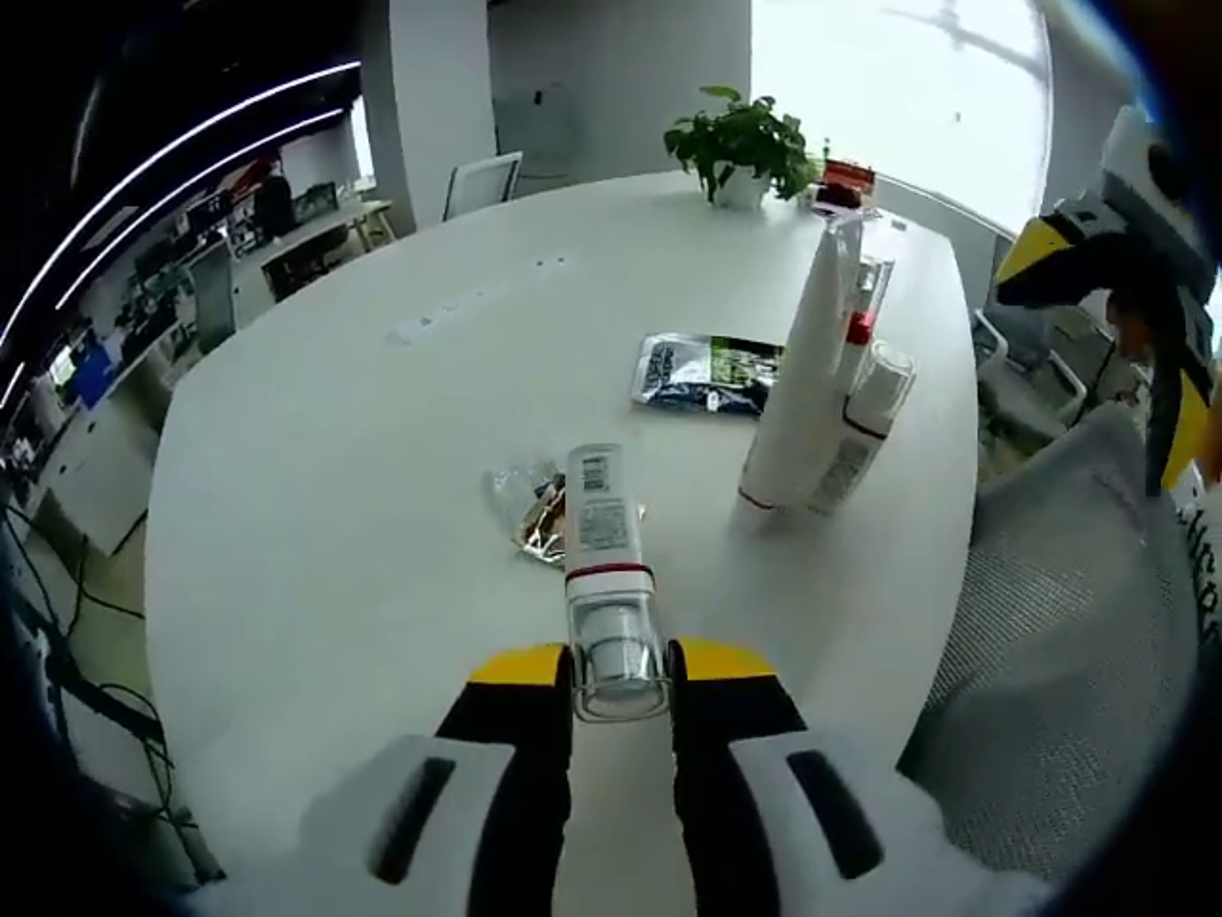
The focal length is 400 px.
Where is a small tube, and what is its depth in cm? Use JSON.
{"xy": [617, 640], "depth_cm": 10.3}
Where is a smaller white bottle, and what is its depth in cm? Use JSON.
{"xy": [888, 371], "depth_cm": 15.7}
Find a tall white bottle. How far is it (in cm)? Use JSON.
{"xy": [791, 453], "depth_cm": 17.9}
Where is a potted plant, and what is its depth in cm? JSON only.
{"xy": [745, 151], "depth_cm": 69.1}
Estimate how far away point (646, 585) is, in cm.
11.9
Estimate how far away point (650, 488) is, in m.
0.264
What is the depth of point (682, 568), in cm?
22.4
